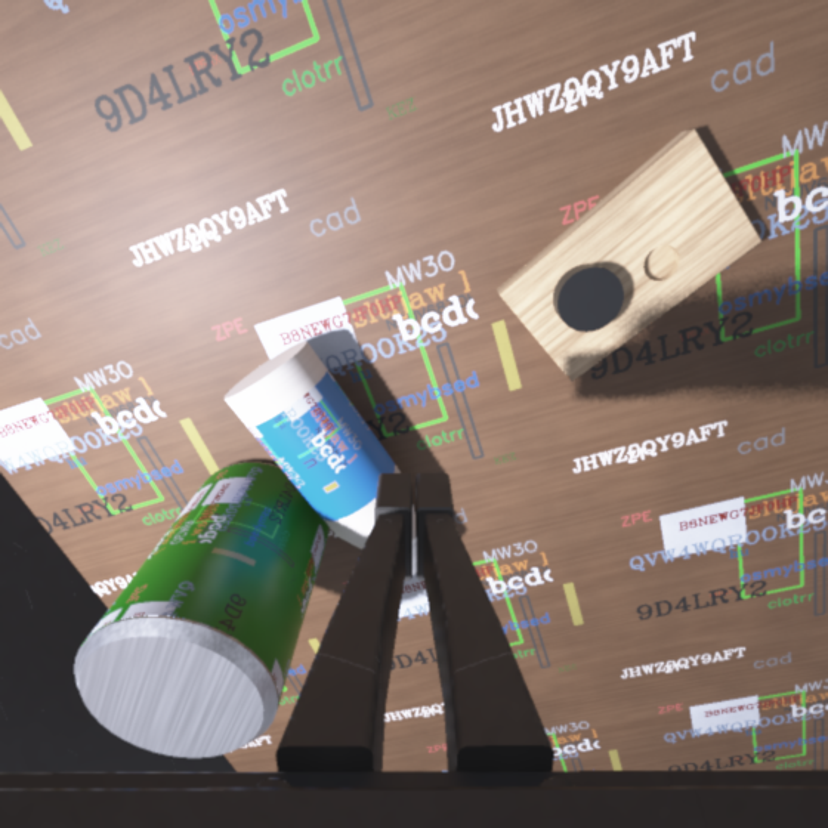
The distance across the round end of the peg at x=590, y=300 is 2.6 cm.
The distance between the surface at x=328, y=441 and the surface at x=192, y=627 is 8.4 cm.
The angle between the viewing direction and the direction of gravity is 25°.
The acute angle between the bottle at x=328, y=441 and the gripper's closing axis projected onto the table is 59°.
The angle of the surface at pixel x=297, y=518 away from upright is 0°.
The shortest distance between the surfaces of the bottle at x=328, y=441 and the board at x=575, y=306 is 8.1 cm.
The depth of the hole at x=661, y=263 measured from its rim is 0.5 cm.
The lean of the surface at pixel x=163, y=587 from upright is 0°.
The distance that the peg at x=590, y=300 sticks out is 0.9 cm.
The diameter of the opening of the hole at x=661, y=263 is 1.4 cm.
